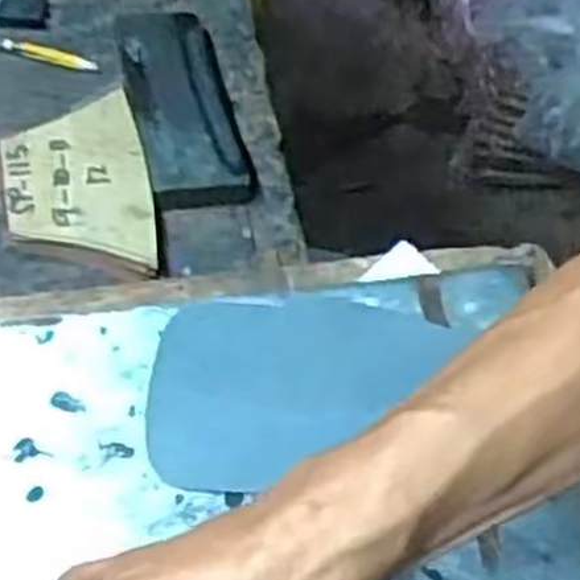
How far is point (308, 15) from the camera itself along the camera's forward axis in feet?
6.595

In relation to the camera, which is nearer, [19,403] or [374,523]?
[374,523]

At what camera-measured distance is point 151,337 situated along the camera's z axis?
0.474m

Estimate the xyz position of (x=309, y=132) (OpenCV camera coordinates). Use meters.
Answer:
(0.035, -0.274, 1.860)

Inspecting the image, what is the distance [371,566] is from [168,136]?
336 mm

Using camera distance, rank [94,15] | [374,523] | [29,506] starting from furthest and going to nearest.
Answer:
[94,15] → [29,506] → [374,523]

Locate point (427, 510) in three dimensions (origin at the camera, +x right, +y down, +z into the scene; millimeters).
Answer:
(40, 64, 301)

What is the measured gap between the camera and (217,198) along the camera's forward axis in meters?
0.561

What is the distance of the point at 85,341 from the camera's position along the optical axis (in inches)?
18.64

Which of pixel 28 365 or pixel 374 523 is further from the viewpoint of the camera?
pixel 28 365

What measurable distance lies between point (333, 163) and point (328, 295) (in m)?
1.379

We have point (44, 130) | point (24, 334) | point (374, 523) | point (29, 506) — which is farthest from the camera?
point (44, 130)

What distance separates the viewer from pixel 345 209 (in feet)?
6.110

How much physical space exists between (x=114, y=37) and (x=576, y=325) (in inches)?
15.82

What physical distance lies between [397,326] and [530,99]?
1222 millimetres

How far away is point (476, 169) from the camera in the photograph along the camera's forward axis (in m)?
1.806

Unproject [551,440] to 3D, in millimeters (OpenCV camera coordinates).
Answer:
(78, 45, 310)

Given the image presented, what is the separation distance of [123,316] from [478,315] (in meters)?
0.162

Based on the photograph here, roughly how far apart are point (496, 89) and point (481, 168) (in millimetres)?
165

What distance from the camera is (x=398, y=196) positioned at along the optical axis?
1852 millimetres

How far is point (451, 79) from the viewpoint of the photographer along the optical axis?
76.34 inches

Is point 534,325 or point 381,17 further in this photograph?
point 381,17

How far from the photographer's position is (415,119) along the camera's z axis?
190.3 centimetres
